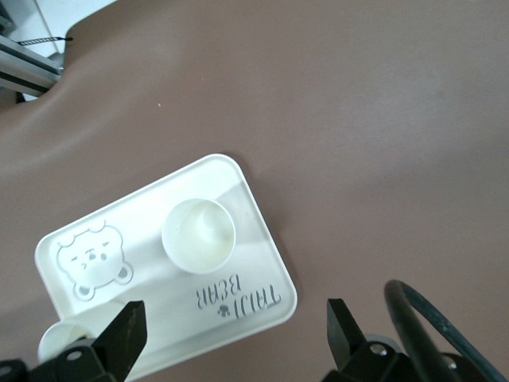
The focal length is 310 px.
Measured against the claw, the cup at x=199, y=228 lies left.
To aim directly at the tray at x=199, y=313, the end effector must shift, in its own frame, down.
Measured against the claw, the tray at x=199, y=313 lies left.
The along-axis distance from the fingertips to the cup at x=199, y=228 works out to 22.7 cm.
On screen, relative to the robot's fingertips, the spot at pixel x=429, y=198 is higher.
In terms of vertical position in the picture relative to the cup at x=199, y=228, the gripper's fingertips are further down.
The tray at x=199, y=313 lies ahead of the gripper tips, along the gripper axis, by 21.9 cm.
